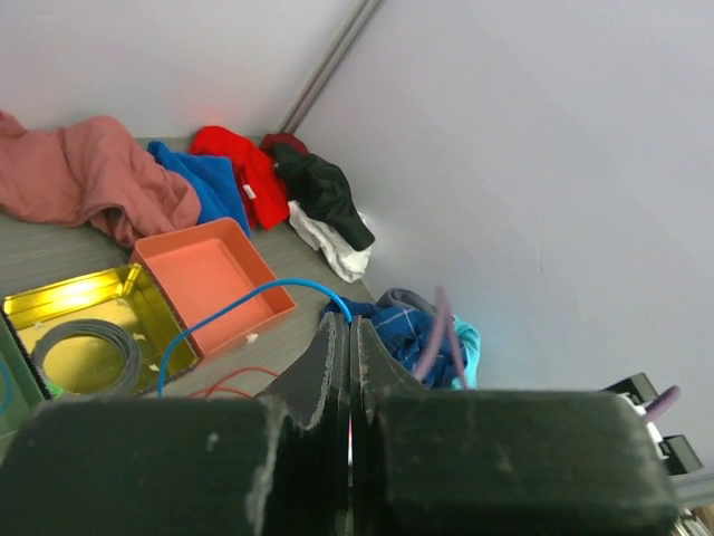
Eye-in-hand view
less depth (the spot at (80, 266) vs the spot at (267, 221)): The spot at (80, 266).
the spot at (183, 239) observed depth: 70cm.
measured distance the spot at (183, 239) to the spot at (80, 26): 31cm.
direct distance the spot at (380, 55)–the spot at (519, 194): 39cm.
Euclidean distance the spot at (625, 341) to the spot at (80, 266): 85cm.
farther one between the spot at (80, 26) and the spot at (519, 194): The spot at (519, 194).
